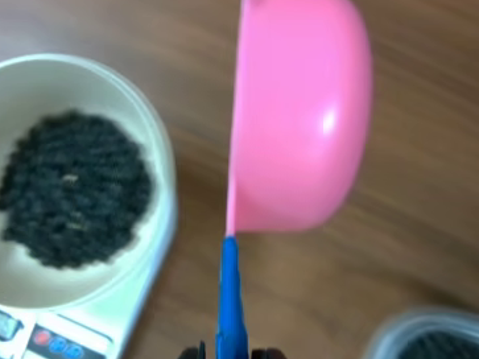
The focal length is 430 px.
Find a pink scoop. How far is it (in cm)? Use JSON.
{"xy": [301, 102], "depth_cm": 10.1}
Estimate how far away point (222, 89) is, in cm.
38.0
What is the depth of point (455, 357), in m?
0.310
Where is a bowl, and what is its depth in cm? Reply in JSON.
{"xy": [37, 86], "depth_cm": 30.4}
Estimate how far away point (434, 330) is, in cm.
30.9
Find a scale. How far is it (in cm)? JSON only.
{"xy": [58, 349], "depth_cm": 34.5}
